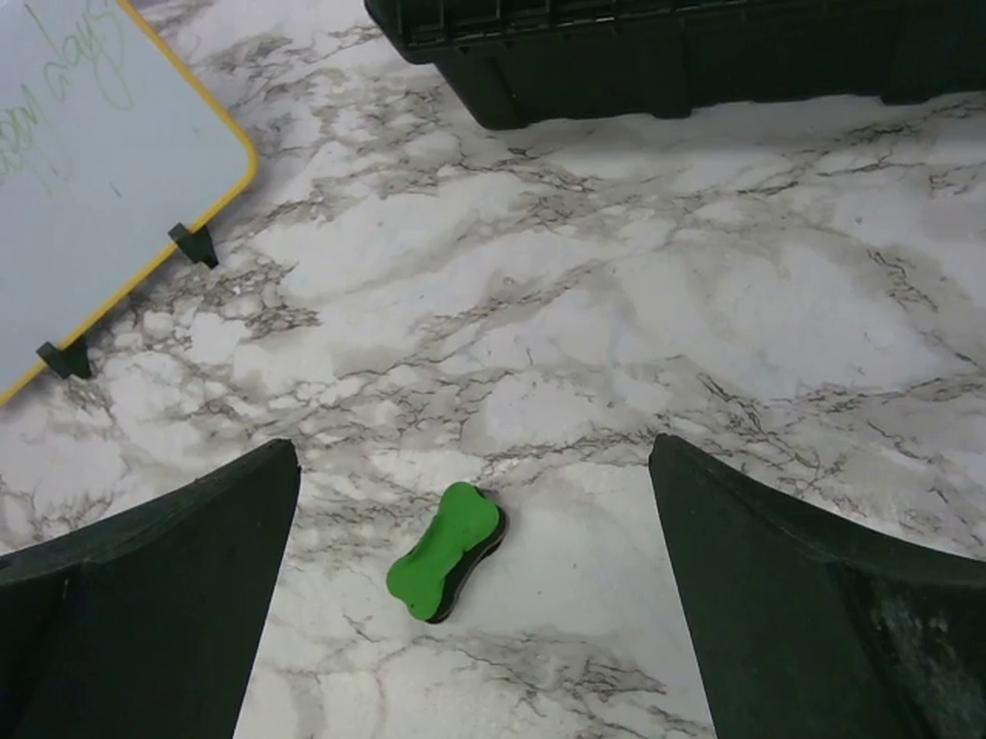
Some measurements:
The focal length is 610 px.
Measured sideways from the fingers, the position of the whiteboard at pixel 117,147 is 10.6 inches left.
Compared with the fingertips, the green eraser at pixel 467,530 sits off to the side by 0.4 inches left.
Projected onto the approach axis, the distance from the fingertips to the green eraser at pixel 467,530 comes to 2.4 inches.
